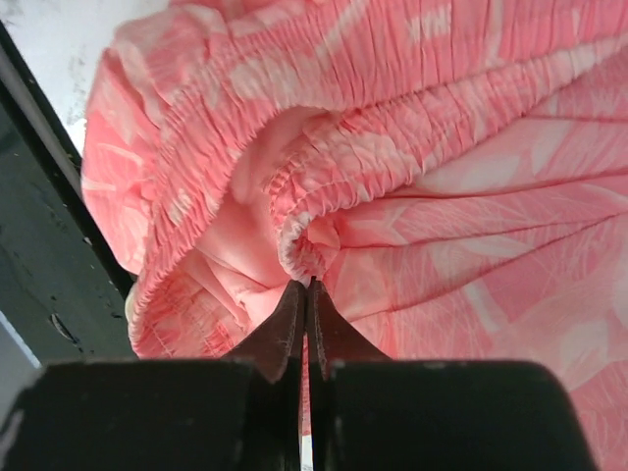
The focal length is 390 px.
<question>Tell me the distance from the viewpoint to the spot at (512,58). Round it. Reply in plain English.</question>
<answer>I'd estimate 5in.</answer>
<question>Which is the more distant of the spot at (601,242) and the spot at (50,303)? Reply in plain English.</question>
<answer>It's the spot at (50,303).</answer>
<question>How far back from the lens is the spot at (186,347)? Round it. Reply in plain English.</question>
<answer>Around 8in.</answer>
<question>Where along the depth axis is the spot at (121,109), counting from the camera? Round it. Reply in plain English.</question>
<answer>Its depth is about 6in.</answer>
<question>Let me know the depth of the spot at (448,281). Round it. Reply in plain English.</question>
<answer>The spot at (448,281) sits about 6in away.</answer>
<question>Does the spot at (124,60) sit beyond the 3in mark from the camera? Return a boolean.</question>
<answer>True</answer>
